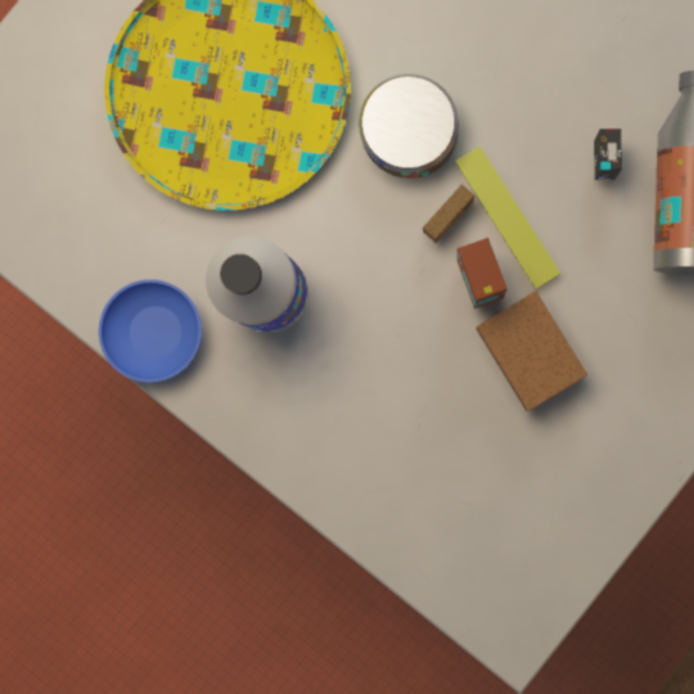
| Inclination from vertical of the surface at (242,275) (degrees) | 90 |
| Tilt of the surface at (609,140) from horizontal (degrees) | 0 |
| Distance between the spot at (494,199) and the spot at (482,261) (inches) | 3.9 |
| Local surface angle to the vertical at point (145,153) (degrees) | 71 |
